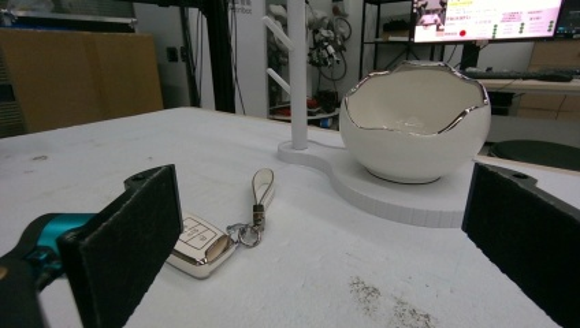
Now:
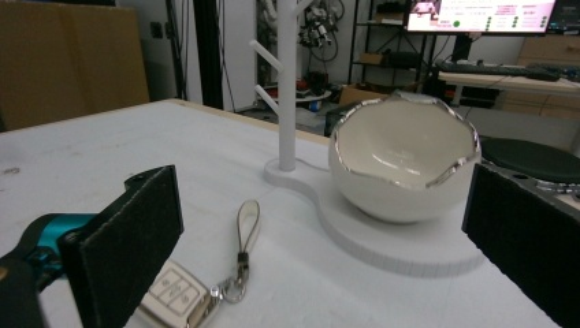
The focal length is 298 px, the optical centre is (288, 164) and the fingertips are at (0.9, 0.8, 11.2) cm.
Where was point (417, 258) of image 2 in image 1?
[433, 208]
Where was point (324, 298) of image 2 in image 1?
[340, 243]
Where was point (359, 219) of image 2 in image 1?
[372, 181]
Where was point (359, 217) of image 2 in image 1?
[372, 180]
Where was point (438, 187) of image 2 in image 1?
[447, 133]
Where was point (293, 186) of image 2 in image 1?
[306, 161]
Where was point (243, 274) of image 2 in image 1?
[258, 223]
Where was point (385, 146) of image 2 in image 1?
[394, 115]
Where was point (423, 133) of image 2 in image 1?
[431, 97]
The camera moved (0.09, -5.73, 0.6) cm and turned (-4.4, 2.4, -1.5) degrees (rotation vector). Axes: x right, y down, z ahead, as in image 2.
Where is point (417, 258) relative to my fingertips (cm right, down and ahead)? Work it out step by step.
Same point in image 1: (433, 208)
Lens distortion: small
Corrected for the turn = (433, 208) rotated by (4.4, -2.4, 1.5) degrees = (416, 188)
Disparity in y = 188 - 258 = -70 px
Pixels from centre = 188 - 164 = 24 px
Depth = (focal length * move down - pixels from centre * move ahead) / disparity = (298 * (-5.73) - 24 * 0.6) / (-70) = (-1707.54 - 14.4) / (-70) = -1721.94 / (-70) = 24.6 cm
Right of the camera = (x - centre x) * depth / focal length = (417 - 288) * 24.6 / 298 = 10.6 cm
Down from the camera = (y - centre y) * depth / focal length = (258 - 164) * 24.6 / 298 = 7.8 cm
From the fingertips = (right, down, depth) - fingertips = (10.6, 7.8, 24.6) - (0.9, 0.8, 11.2) = (9.7, 7.0, 13.4) cm
Would the fingertips close on that exact spot? no
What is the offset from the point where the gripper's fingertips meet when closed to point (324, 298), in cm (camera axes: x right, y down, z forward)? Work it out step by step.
Same point in image 1: (340, 243)
Lens distortion: small
Corrected for the turn = (340, 243) rotated by (4.4, -2.4, 1.5) degrees = (325, 220)
Disparity in y = 220 - 298 = -78 px
Pixels from centre = 220 - 164 = 56 px
Depth = (focal length * move down - pixels from centre * move ahead) / disparity = (298 * (-5.73) - 56 * 0.6) / (-78) = (-1707.54 - 33.6) / (-78) = -1741.14 / (-78) = 22.3 cm
Right of the camera = (x - centre x) * depth / focal length = (324 - 288) * 22.3 / 298 = 2.7 cm
Down from the camera = (y - centre y) * depth / focal length = (298 - 164) * 22.3 / 298 = 10.0 cm
From the fingertips = (right, down, depth) - fingertips = (2.7, 10.0, 22.3) - (0.9, 0.8, 11.2) = (1.8, 9.2, 11.1) cm
Would the fingertips close on that exact spot? no
